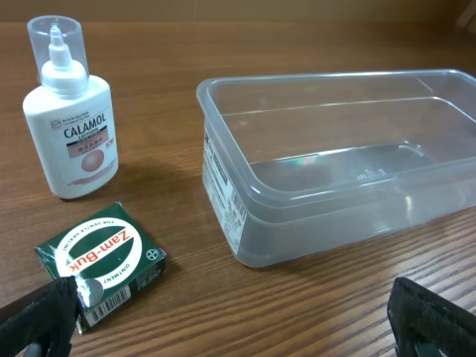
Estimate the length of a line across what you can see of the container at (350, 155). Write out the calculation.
True size ≈ 15.3 cm
Opposite edges: (372, 73), (381, 233)
Size in the image = sqrt((381 - 372)^2 + (233 - 73)^2) = 160 px
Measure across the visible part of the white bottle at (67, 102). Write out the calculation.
True size ≈ 5.8 cm
Opposite edges: (26, 117), (109, 89)
Size in the image = sqrt((109 - 26)^2 + (117 - 89)^2) = 88 px
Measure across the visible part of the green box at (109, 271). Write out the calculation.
True size ≈ 6.5 cm
Opposite edges: (81, 221), (127, 301)
Size in the image = sqrt((127 - 81)^2 + (301 - 221)^2) = 92 px
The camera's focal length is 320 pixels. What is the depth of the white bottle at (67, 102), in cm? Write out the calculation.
Depth = focal length * true size / size in the image = 320 * 5.8 / 88 = 21.1 cm
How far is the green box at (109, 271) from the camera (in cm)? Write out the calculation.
Depth = focal length * true size / size in the image = 320 * 6.5 / 92 = 22.6 cm
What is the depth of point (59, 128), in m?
0.22
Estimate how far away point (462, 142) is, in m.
0.36
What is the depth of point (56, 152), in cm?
23.1
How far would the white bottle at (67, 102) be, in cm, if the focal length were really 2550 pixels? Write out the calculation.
Depth = focal length * true size / size in the image = 2550 * 5.8 / 88 = 168.1 cm
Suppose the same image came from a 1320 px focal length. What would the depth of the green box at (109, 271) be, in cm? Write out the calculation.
Depth = focal length * true size / size in the image = 1320 * 6.5 / 92 = 93.3 cm
